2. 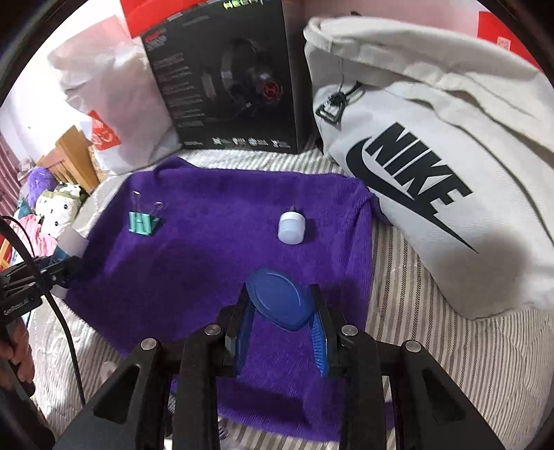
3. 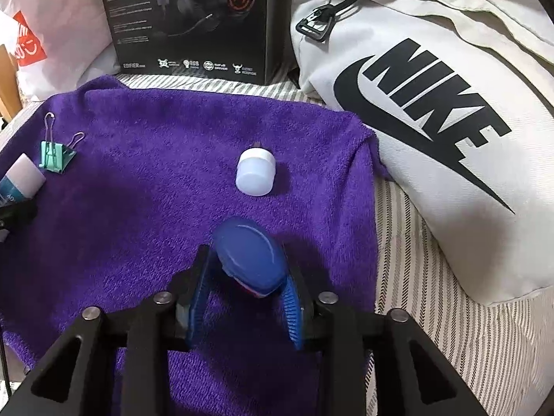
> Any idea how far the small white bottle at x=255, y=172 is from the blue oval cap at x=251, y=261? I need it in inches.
2.4
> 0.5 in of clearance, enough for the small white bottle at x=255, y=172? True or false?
false
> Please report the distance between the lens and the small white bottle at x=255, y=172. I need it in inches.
5.4
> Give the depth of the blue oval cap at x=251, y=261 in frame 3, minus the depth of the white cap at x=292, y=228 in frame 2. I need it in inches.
-3.6
